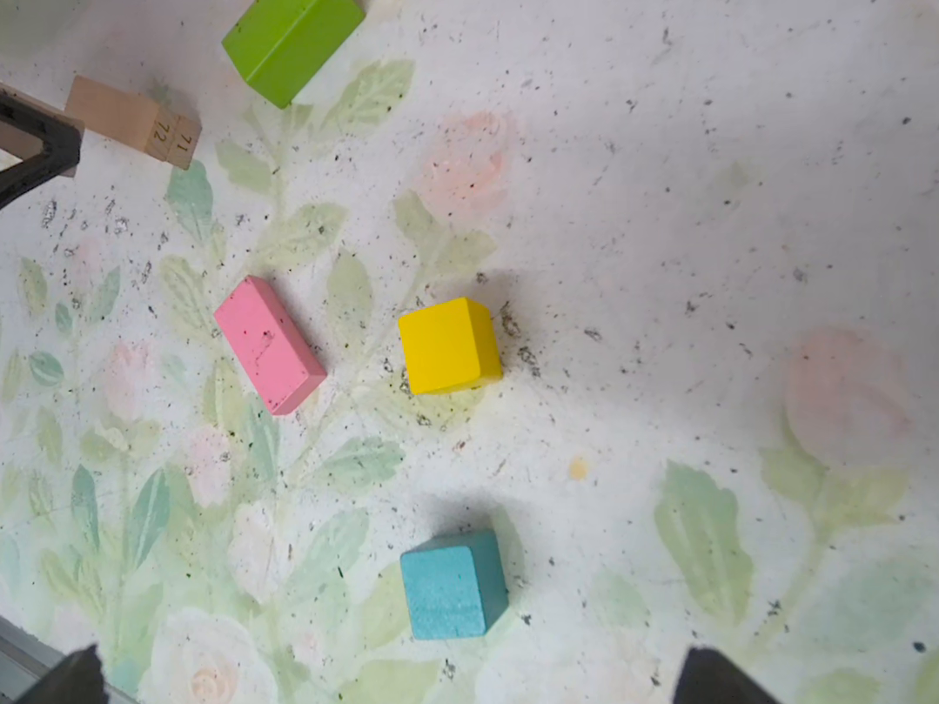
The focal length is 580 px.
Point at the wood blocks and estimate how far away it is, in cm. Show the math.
Location: (270, 355)
Edges: (234, 290), (303, 400)
Size in pixels = sqrt((303 - 234)^2 + (400 - 290)^2) = 130 px
Physical size: about 6.3 cm
Depth = focal length * physical size / size in pixels = 580 * 6.3 / 130 = 28.1 cm
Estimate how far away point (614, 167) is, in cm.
22.9
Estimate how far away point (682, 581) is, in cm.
20.8
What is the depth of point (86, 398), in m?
0.353
